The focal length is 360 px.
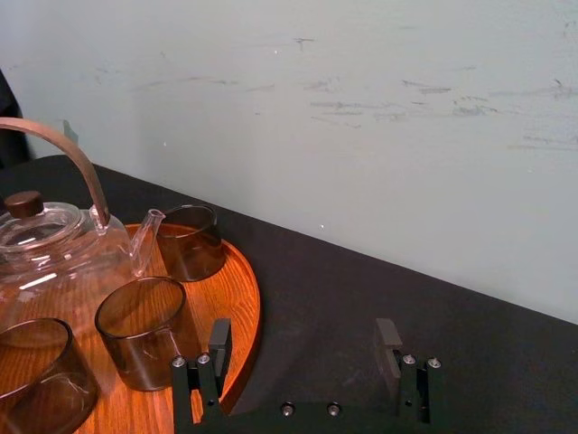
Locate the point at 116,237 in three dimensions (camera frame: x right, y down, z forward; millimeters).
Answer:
(-166, 14, 335)

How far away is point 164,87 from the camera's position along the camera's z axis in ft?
1.699

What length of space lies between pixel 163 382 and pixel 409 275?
0.847ft

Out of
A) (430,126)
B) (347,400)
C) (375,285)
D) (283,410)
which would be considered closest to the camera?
(283,410)

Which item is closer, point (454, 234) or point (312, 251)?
point (454, 234)

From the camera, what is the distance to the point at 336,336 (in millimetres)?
310

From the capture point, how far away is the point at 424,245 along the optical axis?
1.242 ft

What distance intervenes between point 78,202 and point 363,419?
2.033 feet

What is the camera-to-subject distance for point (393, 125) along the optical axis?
34.4cm

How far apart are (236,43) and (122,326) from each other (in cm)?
32.3

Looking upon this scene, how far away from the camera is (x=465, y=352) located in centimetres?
28.8

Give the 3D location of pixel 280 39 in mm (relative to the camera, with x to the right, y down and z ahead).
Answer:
(-11, -192, 371)

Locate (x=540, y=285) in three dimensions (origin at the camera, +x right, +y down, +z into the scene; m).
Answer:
(0.231, 0.058, 0.326)

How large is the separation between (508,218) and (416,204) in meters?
0.083

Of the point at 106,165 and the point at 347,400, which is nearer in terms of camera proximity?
the point at 347,400

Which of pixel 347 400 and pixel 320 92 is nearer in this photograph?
pixel 347 400

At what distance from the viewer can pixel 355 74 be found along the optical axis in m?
0.342

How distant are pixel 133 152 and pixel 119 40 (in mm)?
193

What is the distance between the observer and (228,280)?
14.82 inches

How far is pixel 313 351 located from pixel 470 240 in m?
0.188

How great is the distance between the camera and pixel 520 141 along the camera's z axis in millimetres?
288

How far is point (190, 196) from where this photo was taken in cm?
59.3

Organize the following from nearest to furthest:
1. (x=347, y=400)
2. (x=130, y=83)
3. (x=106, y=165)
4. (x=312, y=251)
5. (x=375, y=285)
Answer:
(x=347, y=400) < (x=375, y=285) < (x=312, y=251) < (x=130, y=83) < (x=106, y=165)
